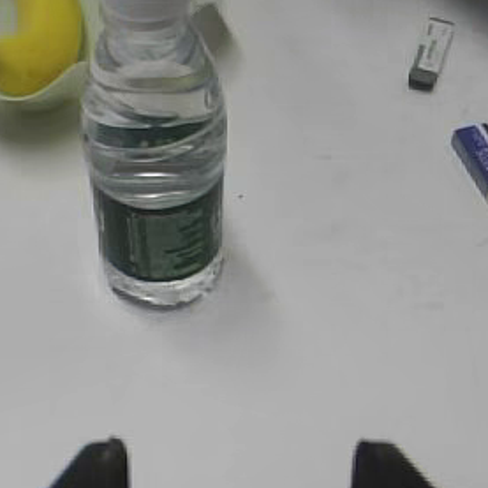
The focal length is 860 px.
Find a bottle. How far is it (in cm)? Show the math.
Pixel: (157, 161)
Edges: (83, 126), (226, 117)
Apparent size = √((226 - 83)² + (126 - 117)²) = 143 px
Actual size ≈ 5.4 cm
Depth = focal length × actual size / apparent size = 860 × 5.4 / 143 = 32.5 cm
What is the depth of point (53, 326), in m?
0.40
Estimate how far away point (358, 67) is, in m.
0.51
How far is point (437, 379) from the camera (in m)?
0.39
